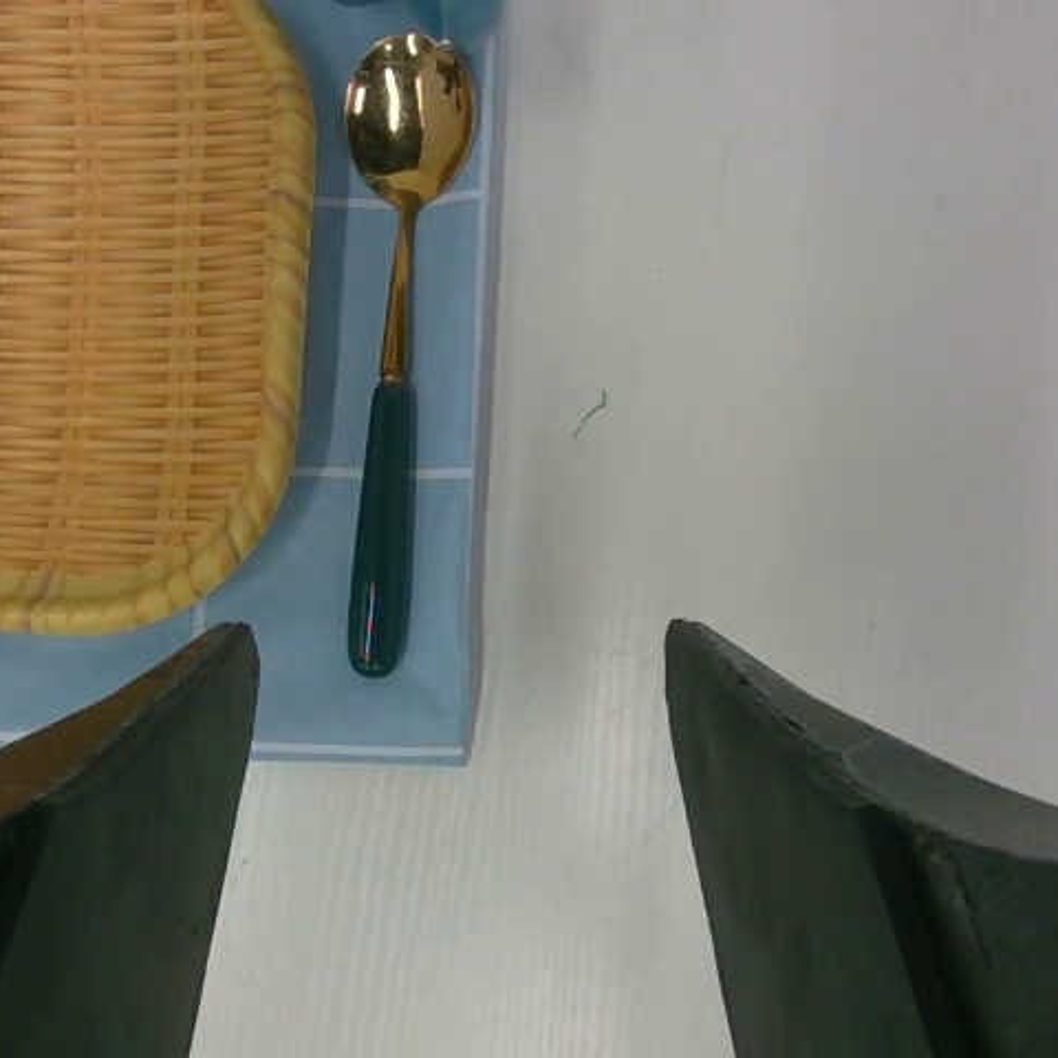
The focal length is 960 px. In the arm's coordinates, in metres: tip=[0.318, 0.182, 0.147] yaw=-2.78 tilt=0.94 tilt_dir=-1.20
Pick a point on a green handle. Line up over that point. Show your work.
Green handle: at (384, 519)
Going straight down, the gripper lands at: (467, 613)
Error right in the image ≈ -0.024 m
Error up in the image ≈ 0.027 m
Image right, in the arm's axes = (cos(yaw), sin(yaw)) = (cos(-2.78), sin(-2.78)) = (-0.935, -0.354)
Image up, in the arm's axes = (-sin(yaw), cos(yaw)) = (0.354, -0.935)
Move = error right · image right + error up · image up = -0.024 · (-0.935, -0.354) + 0.027 · (0.354, -0.935) = (0.032, -0.017) m
Target = tip + move = (0.318, 0.182) + (0.032, -0.017) = (0.350, 0.165) m
Distance to move = √(0.032² + (-0.017)²) = 0.036 m
Lined up to begin with (within 0.02 m)? 0.036 ≥ 0.02, so no
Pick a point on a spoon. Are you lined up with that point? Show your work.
Spoon: at (411, 104)
Going straight down, the gripper lands at: (467, 613)
Error right in the image ≈ -0.016 m
Error up in the image ≈ 0.143 m
Image right, in the arm's axes = (cos(yaw), sin(yaw)) = (cos(-2.78), sin(-2.78)) = (-0.935, -0.354)
Image up, in the arm's axes = (-sin(yaw), cos(yaw)) = (0.354, -0.935)
Move = error right · image right + error up · image up = -0.016 · (-0.935, -0.354) + 0.143 · (0.354, -0.935) = (0.066, -0.128) m
Target = tip + move = (0.318, 0.182) + (0.066, -0.128) = (0.384, 0.054) m
Distance to move = √(0.066² + (-0.128)²) = 0.144 m
Lined up (within 0.02 m)? 0.144 ≥ 0.02, so no
